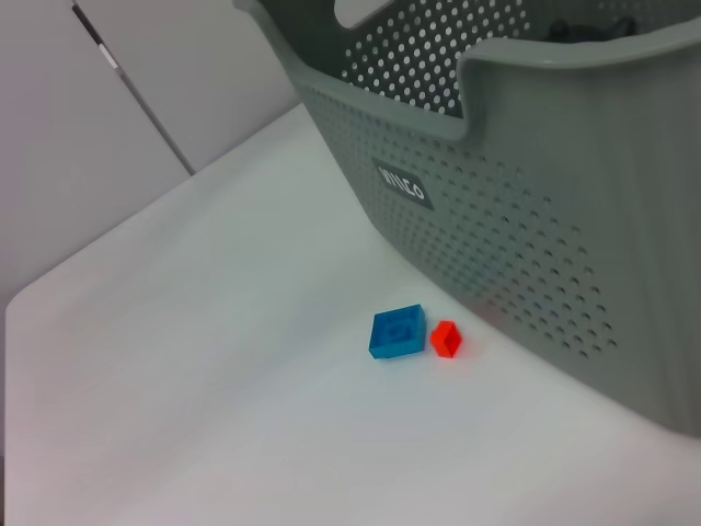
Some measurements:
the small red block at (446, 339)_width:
19 mm.
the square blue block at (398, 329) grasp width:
35 mm.
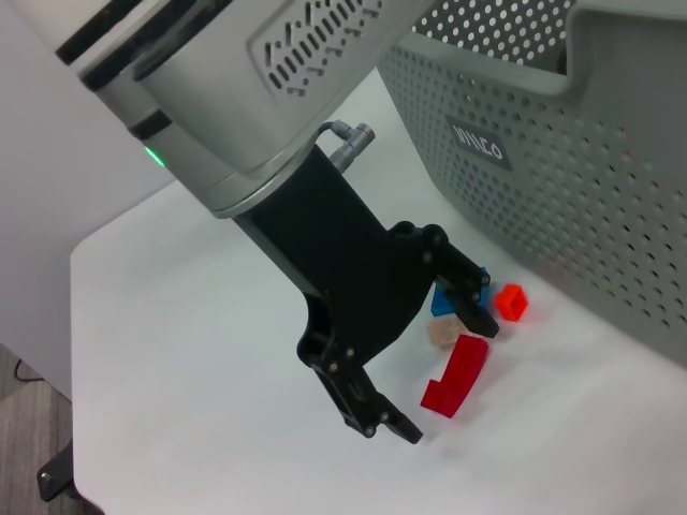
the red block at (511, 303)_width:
18 mm.
